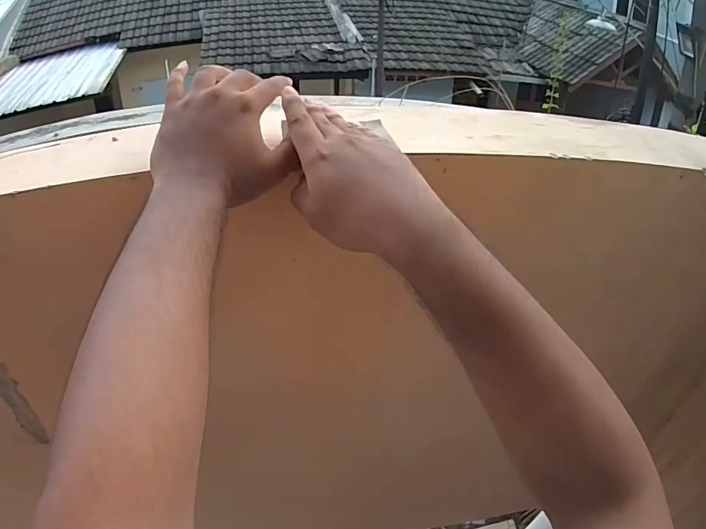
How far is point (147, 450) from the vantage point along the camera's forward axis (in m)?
0.170

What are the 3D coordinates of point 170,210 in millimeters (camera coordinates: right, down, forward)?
(-122, -37, 299)

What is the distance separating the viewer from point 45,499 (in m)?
0.143

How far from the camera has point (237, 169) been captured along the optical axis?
1.127ft

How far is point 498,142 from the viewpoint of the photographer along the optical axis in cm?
44.6

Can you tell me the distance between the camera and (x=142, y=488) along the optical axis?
0.526 ft

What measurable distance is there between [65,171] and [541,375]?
0.412 meters

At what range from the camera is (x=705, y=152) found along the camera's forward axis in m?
0.564

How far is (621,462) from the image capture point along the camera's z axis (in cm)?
24.4

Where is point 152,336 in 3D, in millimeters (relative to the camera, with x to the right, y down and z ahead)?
(-99, 36, 218)

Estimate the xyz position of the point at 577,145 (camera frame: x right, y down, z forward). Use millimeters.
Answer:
(246, -131, 461)

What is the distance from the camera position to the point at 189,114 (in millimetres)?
351

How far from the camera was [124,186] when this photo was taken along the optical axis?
1.219 feet
